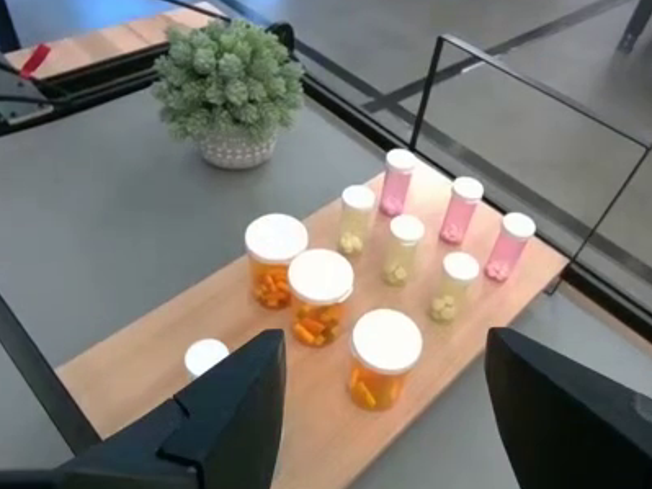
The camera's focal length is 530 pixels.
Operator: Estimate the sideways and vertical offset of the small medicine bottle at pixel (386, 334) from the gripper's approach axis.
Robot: Right 1.3 centimeters and down 10.2 centimeters
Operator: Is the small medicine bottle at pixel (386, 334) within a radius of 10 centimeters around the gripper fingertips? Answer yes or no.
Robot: No
